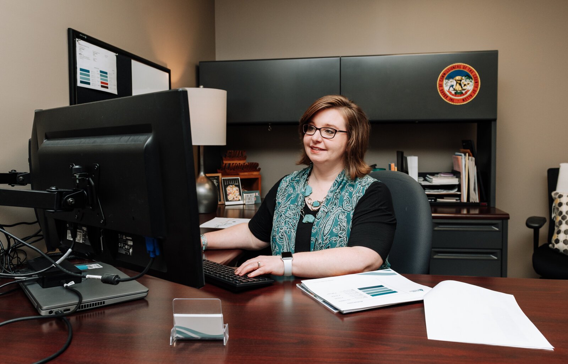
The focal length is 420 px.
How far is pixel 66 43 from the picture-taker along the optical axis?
166 centimetres

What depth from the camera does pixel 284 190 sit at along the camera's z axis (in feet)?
5.49

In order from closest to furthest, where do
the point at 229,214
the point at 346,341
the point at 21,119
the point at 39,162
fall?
the point at 346,341, the point at 39,162, the point at 21,119, the point at 229,214

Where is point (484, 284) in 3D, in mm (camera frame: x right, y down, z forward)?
(544, 279, 1125)

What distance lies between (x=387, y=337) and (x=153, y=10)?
2.26 meters

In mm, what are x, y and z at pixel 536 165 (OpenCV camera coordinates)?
(1906, -123, 3139)

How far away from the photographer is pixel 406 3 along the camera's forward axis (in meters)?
3.21

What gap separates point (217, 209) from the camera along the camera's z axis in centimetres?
271

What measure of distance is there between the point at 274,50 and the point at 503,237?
2192mm

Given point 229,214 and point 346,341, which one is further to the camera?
point 229,214

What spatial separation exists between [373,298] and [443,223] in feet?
5.88

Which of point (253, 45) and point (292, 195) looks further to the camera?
point (253, 45)

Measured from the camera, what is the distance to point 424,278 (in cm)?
118

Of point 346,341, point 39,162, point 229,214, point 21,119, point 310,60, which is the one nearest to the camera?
point 346,341

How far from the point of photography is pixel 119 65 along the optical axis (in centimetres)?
200

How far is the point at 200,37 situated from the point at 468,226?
91.8 inches

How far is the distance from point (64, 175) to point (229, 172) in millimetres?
2080

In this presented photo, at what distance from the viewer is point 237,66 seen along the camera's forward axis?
9.67ft

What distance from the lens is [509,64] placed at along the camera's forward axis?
310 cm

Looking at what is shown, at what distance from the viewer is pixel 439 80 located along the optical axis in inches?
109

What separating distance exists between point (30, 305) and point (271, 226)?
0.88 meters

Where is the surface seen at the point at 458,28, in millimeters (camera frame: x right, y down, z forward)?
(1327, -1172, 3166)
